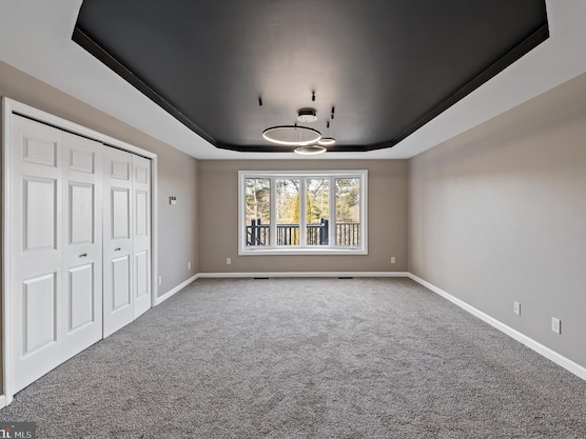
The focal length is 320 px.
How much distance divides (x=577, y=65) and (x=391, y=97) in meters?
1.47

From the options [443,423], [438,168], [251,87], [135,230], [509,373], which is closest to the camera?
[443,423]

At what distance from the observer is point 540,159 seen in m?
2.92

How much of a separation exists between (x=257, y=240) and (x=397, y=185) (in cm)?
303

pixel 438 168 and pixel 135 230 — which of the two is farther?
pixel 438 168

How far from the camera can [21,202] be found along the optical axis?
2418 mm

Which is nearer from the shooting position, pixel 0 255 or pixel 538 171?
pixel 0 255

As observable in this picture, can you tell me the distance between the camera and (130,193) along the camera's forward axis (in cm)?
388

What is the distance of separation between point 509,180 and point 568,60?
1.37 m

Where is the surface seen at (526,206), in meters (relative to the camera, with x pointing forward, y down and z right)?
(3.09, -0.12, 2.29)

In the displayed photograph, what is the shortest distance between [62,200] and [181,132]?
1847 mm

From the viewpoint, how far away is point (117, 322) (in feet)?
11.9

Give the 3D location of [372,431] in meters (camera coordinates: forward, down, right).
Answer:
(1.88, 1.26, 0.47)

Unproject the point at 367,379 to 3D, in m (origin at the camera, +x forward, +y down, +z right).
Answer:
(2.47, 1.25, 0.58)

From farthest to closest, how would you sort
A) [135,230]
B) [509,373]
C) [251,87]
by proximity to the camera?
[135,230] > [251,87] > [509,373]

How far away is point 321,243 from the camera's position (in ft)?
21.8

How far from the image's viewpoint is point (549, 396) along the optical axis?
7.21 ft

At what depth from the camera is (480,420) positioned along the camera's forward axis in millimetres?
1950

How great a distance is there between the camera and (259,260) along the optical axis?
20.9 feet

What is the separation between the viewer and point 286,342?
126 inches

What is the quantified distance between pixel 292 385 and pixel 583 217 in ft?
8.62

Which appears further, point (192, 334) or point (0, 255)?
point (192, 334)

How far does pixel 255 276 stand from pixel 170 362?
11.5 ft
